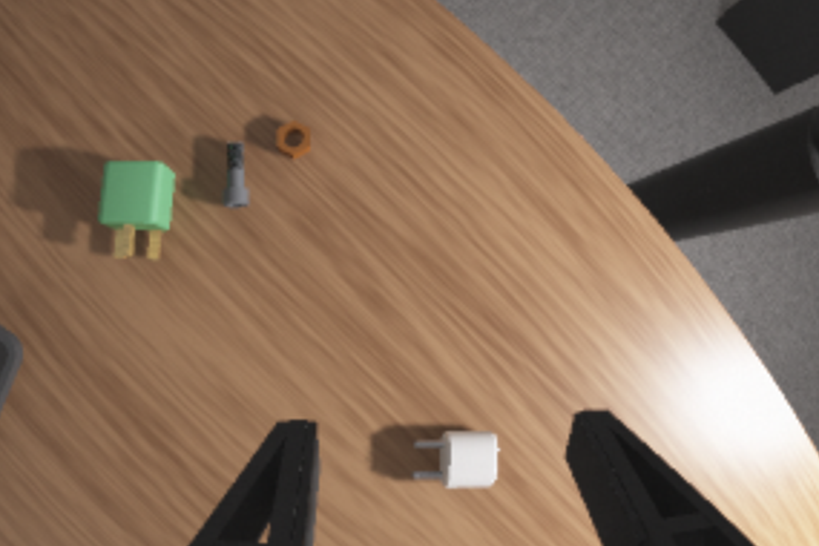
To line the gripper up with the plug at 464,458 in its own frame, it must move 15.5 cm down.
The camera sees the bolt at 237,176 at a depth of 31.9 cm.
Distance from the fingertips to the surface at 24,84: 38.2 cm.
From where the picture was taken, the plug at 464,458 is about 31.4 cm away.
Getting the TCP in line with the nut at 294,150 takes 5.1 cm to the left and 0.2 cm up.
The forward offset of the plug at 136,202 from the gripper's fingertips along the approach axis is 22.4 cm.
